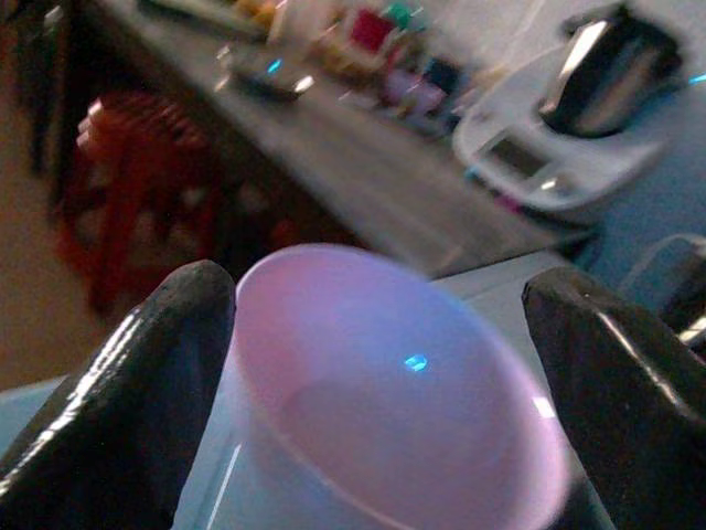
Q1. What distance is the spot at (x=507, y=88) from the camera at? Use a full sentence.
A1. The camera sees the spot at (x=507, y=88) at a depth of 0.826 m.

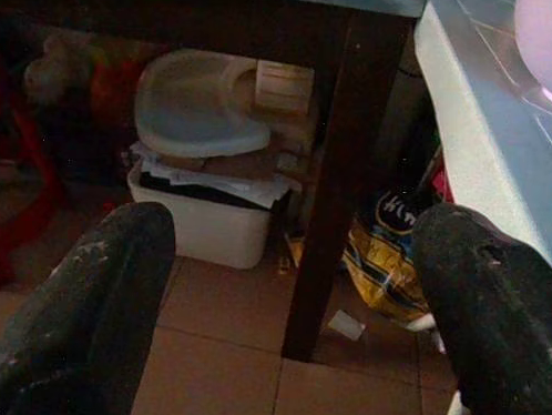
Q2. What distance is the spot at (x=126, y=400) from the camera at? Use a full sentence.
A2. The camera sees the spot at (x=126, y=400) at a depth of 0.072 m.

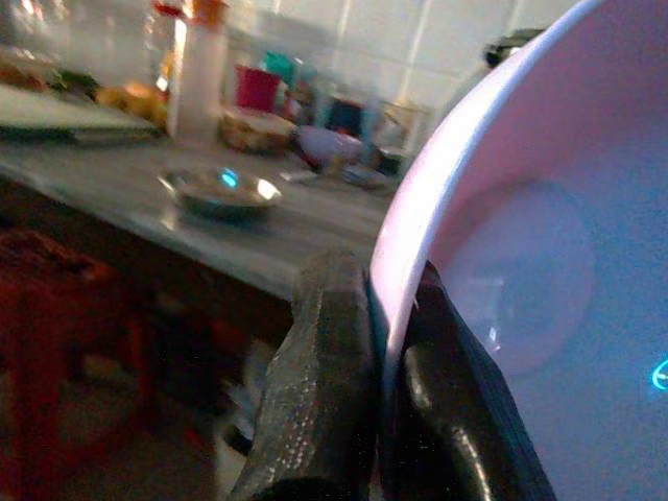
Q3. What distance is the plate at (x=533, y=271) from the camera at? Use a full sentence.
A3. The camera sees the plate at (x=533, y=271) at a depth of 0.130 m.

